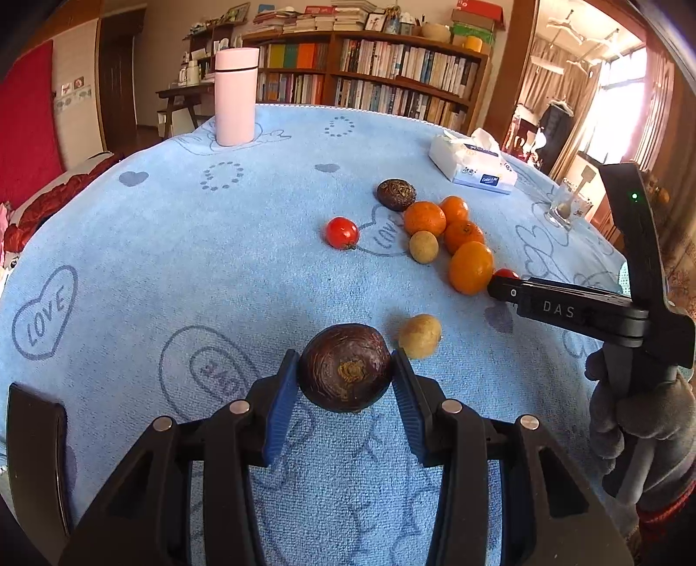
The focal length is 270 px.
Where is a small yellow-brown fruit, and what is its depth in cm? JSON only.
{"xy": [421, 333], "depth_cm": 14.8}
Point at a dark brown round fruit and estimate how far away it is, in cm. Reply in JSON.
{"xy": [344, 364], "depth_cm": 10.7}
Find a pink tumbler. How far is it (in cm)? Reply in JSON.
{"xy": [233, 124], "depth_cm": 32.1}
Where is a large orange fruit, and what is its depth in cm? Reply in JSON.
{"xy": [470, 274], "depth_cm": 18.8}
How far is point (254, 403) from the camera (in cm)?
7.7
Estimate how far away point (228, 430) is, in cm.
6.2
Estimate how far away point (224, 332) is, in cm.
15.2
